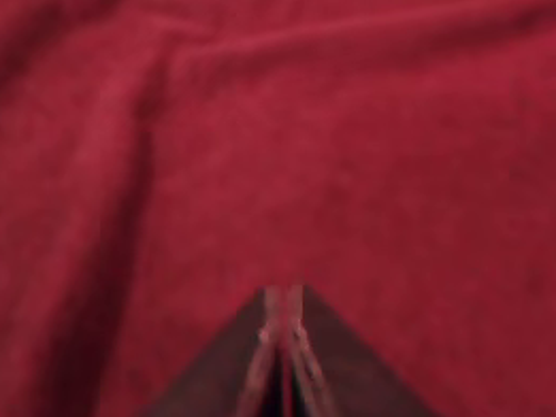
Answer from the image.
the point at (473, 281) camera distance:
31.3 centimeters.
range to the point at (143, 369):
27.2 centimeters.
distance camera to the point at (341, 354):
11.1 centimeters.
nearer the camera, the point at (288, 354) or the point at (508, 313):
The point at (288, 354).
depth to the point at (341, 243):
31.3 centimeters.
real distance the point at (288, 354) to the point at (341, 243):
20.2 centimeters.
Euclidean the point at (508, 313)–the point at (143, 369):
11.5 centimeters.
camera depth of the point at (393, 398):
9.9 centimeters.
